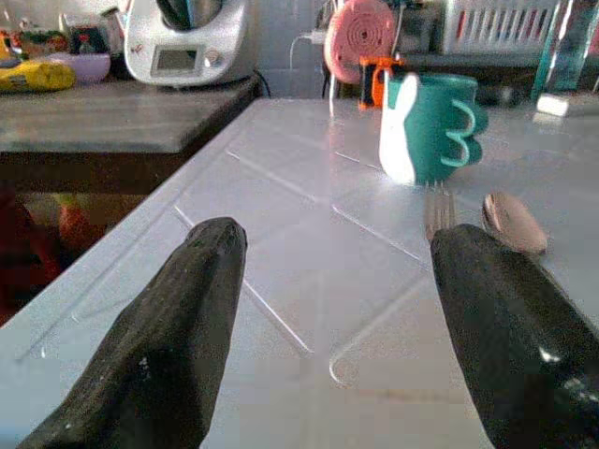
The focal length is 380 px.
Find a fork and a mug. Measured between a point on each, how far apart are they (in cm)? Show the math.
Fork: pixel (438, 212), depth ≈ 31.3 cm
Mug: pixel (427, 127), depth ≈ 32.5 cm
Difference across the image ≈ 7.4 cm
Depth difference = 32.5 - 31.3 = 1.2 cm
Total distance = √(difference across the image² + depth difference²) = √(7.4² + 1.2²) = 7.5 cm
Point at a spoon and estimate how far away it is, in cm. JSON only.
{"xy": [512, 220], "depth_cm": 27.0}
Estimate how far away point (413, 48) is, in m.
0.764
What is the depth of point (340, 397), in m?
0.162
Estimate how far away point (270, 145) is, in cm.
49.7
